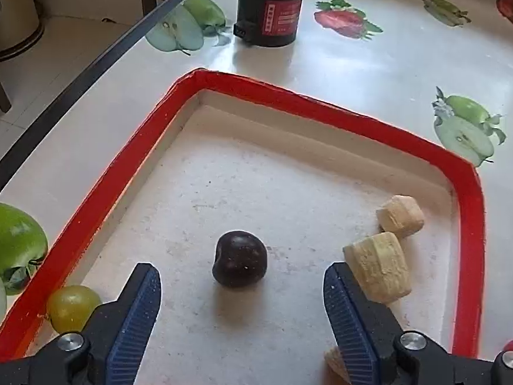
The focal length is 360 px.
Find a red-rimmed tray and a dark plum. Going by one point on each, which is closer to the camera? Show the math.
Red-rimmed tray: at (471, 203), depth ≈ 19.6 cm
Dark plum: at (240, 259), depth ≈ 16.6 cm
Depths: 16.6 < 19.6
Closer: dark plum
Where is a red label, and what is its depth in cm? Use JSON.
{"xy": [272, 6], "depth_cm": 28.0}
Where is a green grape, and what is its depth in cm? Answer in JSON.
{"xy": [73, 307], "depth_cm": 14.4}
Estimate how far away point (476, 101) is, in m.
0.293
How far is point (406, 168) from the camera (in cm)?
22.7
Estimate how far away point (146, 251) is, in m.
0.188
